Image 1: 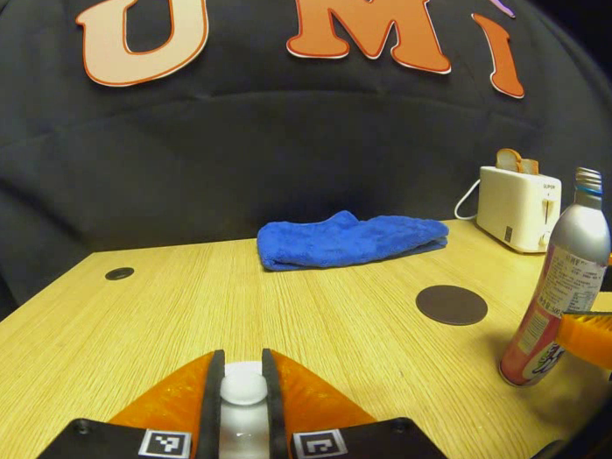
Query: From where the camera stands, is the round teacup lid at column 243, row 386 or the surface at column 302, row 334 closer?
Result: round teacup lid at column 243, row 386
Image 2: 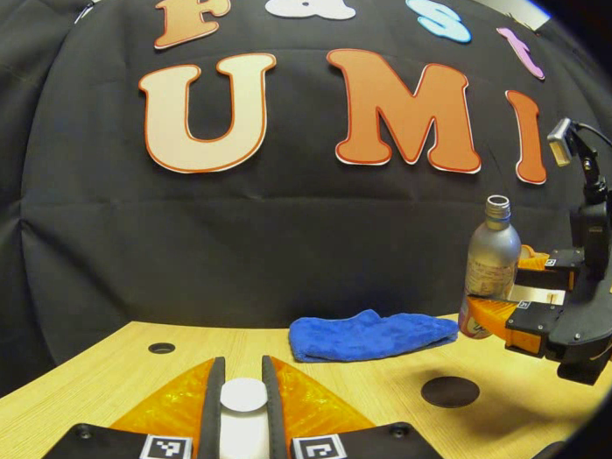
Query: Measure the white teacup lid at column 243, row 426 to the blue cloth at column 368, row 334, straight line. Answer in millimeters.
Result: 483
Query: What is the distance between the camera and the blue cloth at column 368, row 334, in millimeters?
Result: 514
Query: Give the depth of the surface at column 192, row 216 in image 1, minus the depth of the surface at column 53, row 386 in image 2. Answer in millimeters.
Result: 323
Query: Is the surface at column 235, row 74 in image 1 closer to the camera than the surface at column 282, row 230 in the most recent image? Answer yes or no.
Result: yes
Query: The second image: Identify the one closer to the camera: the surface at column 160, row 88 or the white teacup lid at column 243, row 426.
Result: white teacup lid at column 243, row 426
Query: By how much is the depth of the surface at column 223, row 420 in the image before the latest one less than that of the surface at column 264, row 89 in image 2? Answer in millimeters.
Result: 441
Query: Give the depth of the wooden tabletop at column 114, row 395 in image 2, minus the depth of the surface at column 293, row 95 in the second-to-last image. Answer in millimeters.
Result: -203
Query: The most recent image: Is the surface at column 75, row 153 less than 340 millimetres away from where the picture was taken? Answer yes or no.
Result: no
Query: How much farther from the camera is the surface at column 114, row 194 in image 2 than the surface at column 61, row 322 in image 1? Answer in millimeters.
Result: 275
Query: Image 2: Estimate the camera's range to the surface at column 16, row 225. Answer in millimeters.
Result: 379
